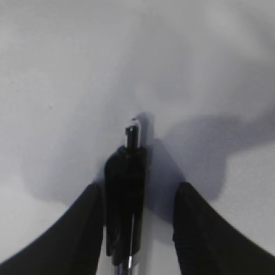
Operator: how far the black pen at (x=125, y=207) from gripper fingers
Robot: 12 mm
